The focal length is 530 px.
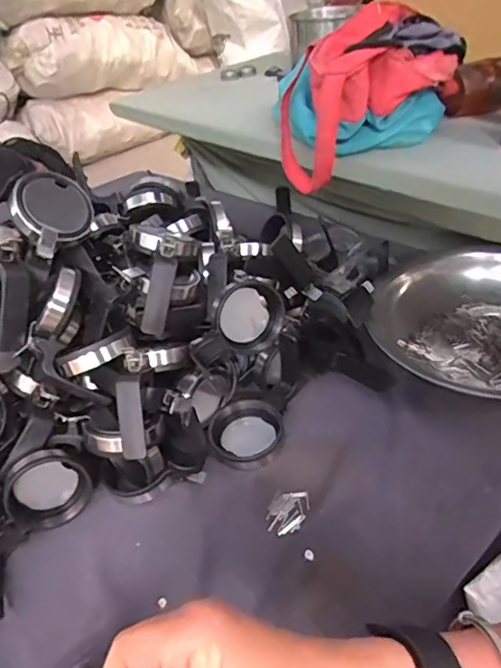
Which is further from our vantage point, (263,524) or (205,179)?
(205,179)

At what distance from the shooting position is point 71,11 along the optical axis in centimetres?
222.4

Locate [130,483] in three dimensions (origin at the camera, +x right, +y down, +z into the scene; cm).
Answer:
(-11.5, 14.3, 50.6)

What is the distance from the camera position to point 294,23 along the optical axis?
2.826 ft

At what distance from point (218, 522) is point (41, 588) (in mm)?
152

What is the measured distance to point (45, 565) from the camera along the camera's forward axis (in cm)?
44.6

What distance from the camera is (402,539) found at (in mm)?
429

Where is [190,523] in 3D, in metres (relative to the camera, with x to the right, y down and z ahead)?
(-0.053, 0.165, 0.460)

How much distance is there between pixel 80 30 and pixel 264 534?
2478 millimetres

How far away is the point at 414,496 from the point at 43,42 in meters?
2.363

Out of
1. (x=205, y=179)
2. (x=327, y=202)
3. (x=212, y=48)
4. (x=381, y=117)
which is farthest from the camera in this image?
(x=212, y=48)

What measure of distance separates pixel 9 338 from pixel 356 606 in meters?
0.347

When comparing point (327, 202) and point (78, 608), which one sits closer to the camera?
point (78, 608)

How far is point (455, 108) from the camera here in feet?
1.996

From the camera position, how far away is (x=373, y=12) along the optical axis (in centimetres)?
55.7

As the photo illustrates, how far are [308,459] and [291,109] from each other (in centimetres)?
38.0

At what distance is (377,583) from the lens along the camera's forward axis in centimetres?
40.5

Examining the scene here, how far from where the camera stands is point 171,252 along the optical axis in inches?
19.56

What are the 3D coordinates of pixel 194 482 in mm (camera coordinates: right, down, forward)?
(-52, 138, 492)

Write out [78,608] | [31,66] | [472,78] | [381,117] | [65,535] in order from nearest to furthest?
1. [78,608]
2. [65,535]
3. [381,117]
4. [472,78]
5. [31,66]

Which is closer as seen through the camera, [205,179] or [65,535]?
[65,535]

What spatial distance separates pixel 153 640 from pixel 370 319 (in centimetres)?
40.3

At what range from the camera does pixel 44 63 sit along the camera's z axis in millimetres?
2198
